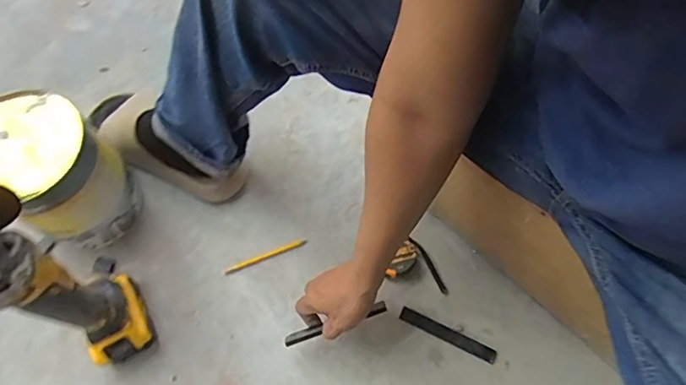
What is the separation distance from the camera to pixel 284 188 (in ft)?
2.738

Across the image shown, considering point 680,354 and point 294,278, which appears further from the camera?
point 294,278

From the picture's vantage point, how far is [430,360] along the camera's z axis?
72.5cm

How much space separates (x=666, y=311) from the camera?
36.9 centimetres

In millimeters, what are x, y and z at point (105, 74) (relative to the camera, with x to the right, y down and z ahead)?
(-429, -213, 914)

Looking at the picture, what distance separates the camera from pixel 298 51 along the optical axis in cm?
46.3

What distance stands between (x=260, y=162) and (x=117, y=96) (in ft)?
0.905

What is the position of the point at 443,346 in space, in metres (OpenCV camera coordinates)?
(0.146, 0.223, 0.731)

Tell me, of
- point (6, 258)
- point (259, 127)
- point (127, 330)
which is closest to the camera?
point (6, 258)

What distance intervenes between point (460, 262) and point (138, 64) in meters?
0.665

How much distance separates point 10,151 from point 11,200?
0.171 meters

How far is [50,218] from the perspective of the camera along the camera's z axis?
0.705 metres

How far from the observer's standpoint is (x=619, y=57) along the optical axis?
0.847 feet

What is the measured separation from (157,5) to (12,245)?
2.148 feet

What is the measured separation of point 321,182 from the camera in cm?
83.8

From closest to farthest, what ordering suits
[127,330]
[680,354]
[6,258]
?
[680,354], [6,258], [127,330]

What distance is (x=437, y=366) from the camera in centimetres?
72.2

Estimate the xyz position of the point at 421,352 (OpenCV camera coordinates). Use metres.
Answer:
(0.113, 0.231, 0.730)

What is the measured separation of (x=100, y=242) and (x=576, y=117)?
2.325 ft

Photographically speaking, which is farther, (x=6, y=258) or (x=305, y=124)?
(x=305, y=124)

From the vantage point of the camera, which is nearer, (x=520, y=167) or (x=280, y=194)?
(x=520, y=167)

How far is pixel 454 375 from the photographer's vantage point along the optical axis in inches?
28.37

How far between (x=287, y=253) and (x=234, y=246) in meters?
0.086
